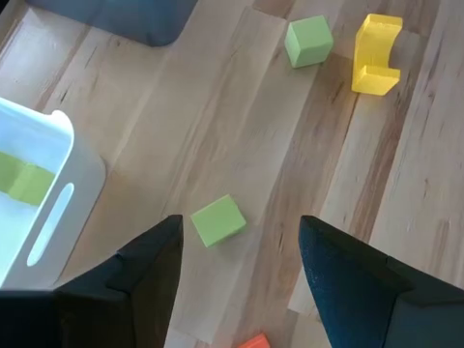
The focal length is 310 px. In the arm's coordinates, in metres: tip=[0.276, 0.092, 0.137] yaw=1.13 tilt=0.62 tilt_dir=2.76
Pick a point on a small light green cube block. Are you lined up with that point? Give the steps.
Small light green cube block: at (218, 220)
Where the gripper would land if lowered straight down: (239, 249)
Gap right in the picture ≈ -0.016 m
Gap up in the picture ≈ 0.021 m
Picture right, in the arm's axes = (cos(yaw), sin(yaw)) = (cos(1.13), sin(1.13)) = (0.427, 0.904)
Picture up, in the arm's axes = (-sin(yaw), cos(yaw)) = (-0.904, 0.427)
Move = gap right × picture right + gap up × picture up = -0.016 × (0.427, 0.904) + 0.021 × (-0.904, 0.427) = (-0.026, -0.005) m
Goal = tip + move = (0.276, 0.092) + (-0.026, -0.005) = (0.250, 0.087) m
Length of the move = √((-0.026)² + (-0.005)²) = 0.026 m
Lined up (within 0.02 m)? 0.026 ≥ 0.02, so no
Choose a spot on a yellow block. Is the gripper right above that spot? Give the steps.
Yellow block: at (375, 77)
Where the gripper would land if lowered straight down: (239, 249)
Gap right in the picture ≈ 0.117 m
Gap up in the picture ≈ 0.139 m
Picture right, in the arm's axes = (cos(yaw), sin(yaw)) = (cos(1.13), sin(1.13)) = (0.427, 0.904)
Picture up, in the arm's axes = (-sin(yaw), cos(yaw)) = (-0.904, 0.427)
Move = gap right × picture right + gap up × picture up = 0.117 × (0.427, 0.904) + 0.139 × (-0.904, 0.427) = (-0.076, 0.165) m
Goal = tip + move = (0.276, 0.092) + (-0.076, 0.165) = (0.200, 0.257) m
Length of the move = √((-0.076)² + 0.165²) = 0.182 m
Lined up (within 0.02 m)? 0.182 ≥ 0.02, so no
